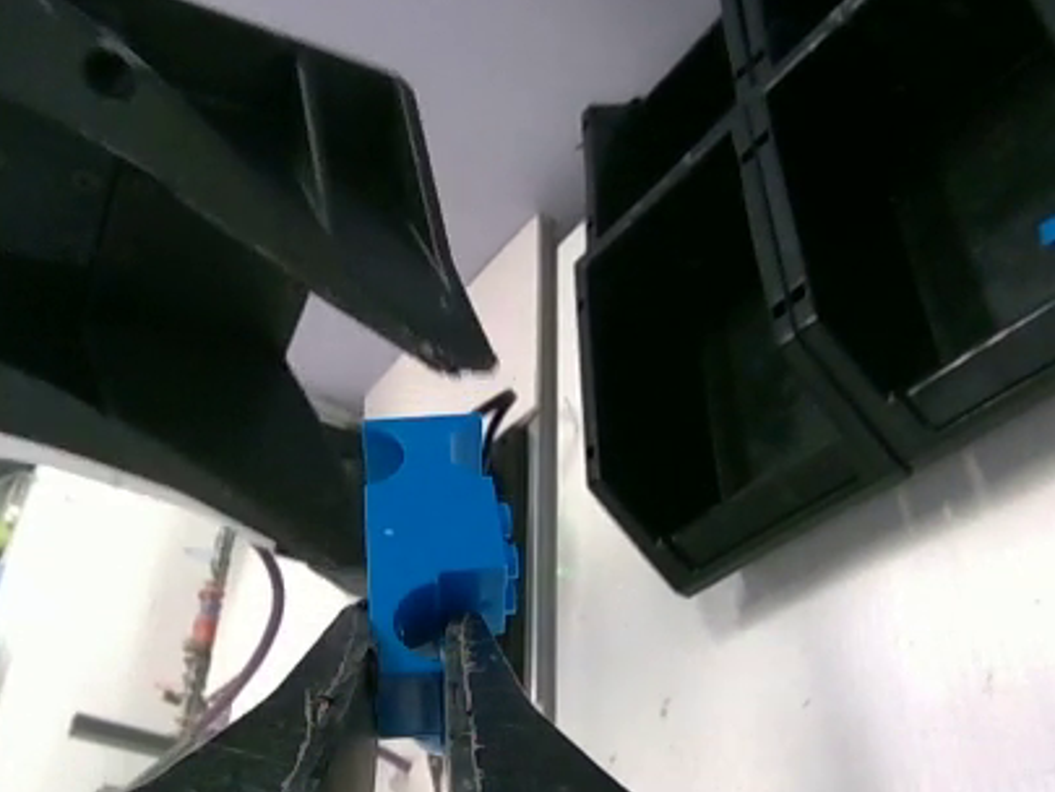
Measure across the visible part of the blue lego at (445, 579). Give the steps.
True size ≈ 2.0 cm
Edges: (367, 583), (516, 576)
Size in pixels = √((516 − 367)² + (583 − 576)²) = 149 px
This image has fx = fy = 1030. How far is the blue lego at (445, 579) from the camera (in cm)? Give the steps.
Distance = focal length × true size ÷ size in pixels = 1030 × 2.0 ÷ 149 = 13.8 cm
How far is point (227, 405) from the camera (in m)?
0.22
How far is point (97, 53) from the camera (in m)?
0.17
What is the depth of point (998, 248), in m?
0.40
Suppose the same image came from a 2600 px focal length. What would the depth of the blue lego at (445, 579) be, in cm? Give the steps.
Distance = focal length × true size ÷ size in pixels = 2600 × 2.0 ÷ 149 = 34.9 cm
